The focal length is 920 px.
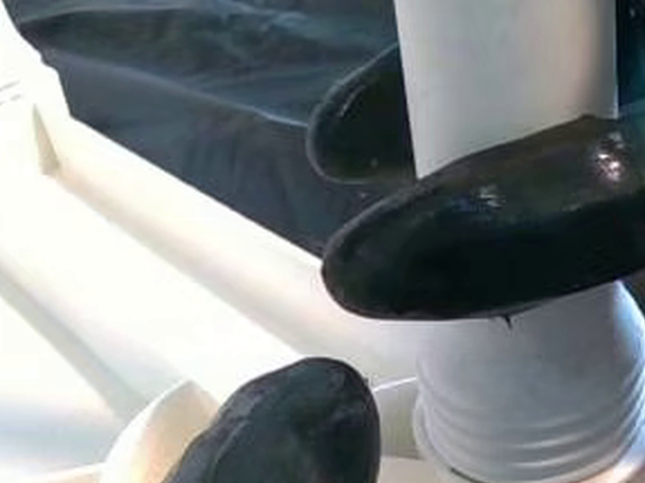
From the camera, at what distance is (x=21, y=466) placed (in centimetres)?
23.2

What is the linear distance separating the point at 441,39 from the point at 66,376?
162mm

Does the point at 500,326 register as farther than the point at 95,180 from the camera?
No

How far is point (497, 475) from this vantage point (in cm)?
17.0

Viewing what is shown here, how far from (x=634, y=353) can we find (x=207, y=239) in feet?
0.46

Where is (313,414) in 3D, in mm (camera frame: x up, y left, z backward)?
(-17, 1, -88)

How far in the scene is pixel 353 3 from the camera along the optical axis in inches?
19.35

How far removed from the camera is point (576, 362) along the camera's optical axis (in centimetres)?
15.9

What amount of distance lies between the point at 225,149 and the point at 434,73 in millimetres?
247

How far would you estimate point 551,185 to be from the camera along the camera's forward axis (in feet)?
0.41

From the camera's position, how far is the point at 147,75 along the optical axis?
0.46 metres

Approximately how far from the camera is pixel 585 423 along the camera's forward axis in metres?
0.16

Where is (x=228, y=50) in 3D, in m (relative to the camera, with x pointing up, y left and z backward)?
(0.091, 0.043, -0.466)

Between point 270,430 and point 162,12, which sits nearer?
point 270,430

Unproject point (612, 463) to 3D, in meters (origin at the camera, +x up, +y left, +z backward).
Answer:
(-0.043, -0.056, -0.169)

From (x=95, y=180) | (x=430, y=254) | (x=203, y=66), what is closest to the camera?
(x=430, y=254)

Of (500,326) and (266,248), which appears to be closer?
(500,326)

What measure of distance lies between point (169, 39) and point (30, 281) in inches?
9.17

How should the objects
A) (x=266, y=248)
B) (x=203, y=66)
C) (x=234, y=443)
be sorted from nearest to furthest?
(x=234, y=443)
(x=266, y=248)
(x=203, y=66)

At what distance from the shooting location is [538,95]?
137 millimetres

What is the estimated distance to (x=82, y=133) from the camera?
13.33 inches

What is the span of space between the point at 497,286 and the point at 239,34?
1.229ft

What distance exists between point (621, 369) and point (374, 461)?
0.08m
